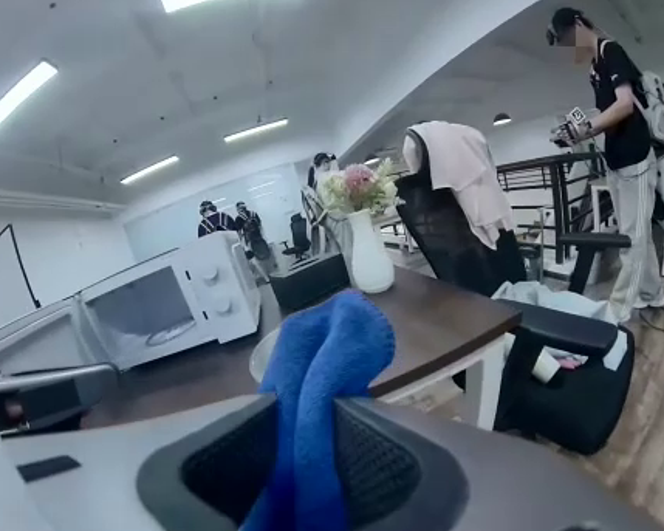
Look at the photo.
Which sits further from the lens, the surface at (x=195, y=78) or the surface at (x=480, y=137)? the surface at (x=195, y=78)
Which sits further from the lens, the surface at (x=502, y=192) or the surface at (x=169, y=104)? the surface at (x=169, y=104)
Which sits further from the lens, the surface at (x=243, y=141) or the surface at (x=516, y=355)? the surface at (x=243, y=141)
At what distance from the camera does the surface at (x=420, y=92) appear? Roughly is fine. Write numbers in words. nine feet
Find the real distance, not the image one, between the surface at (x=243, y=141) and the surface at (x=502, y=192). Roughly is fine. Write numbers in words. eighteen feet
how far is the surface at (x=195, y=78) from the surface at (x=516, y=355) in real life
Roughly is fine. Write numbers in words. fifteen feet
